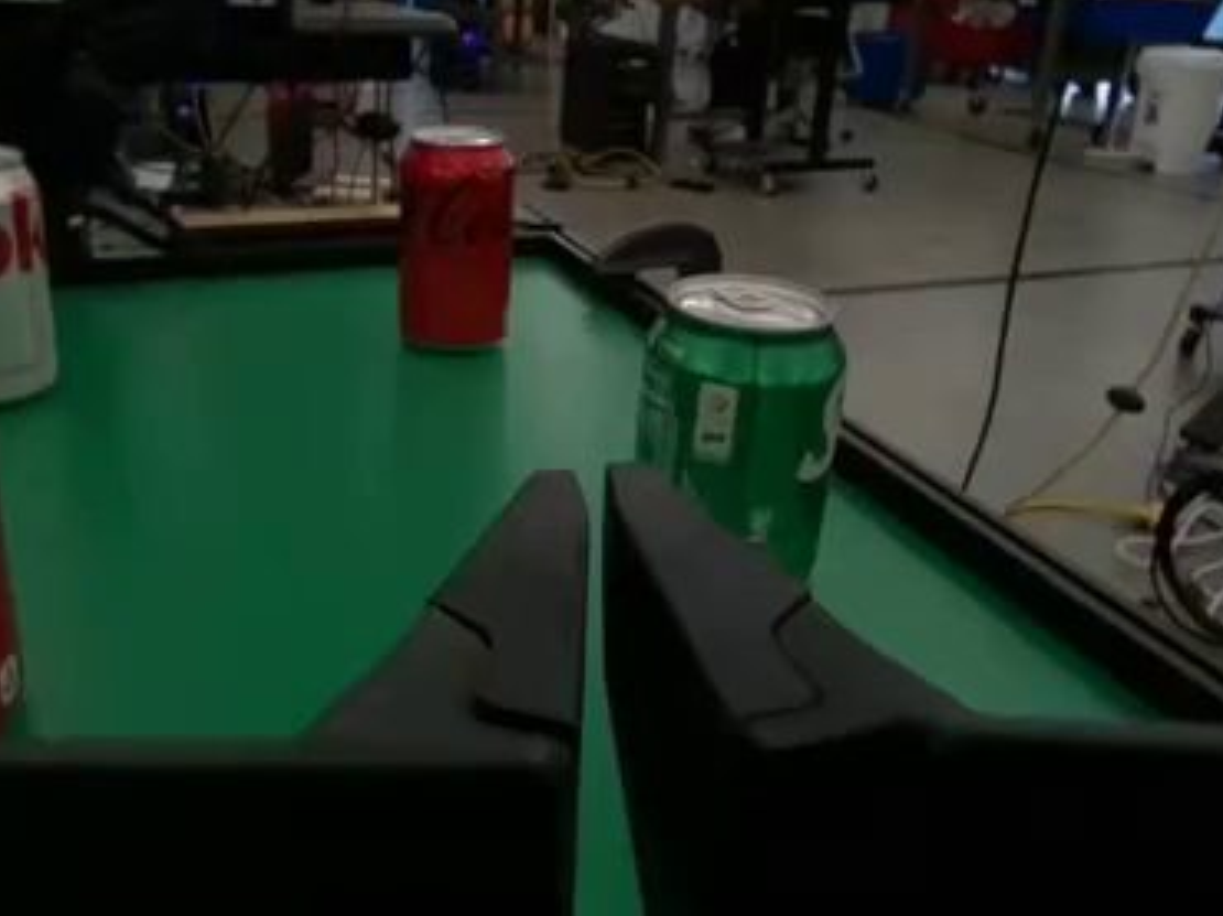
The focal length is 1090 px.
Question: Which lies at the greater depth: the green can near (748, 355) or the red can near (461, 170)?
Answer: the red can

Question: If I drew a straight line from the green can near (748, 355) to the red can near (461, 170), how long would it be?
Answer: 28.2 centimetres

Question: How wide does the red can near (461, 170) measure?
Answer: 5.9 centimetres

Question: How long is the red can near (461, 170), measured along its longest visible side?
Answer: 12.1 centimetres

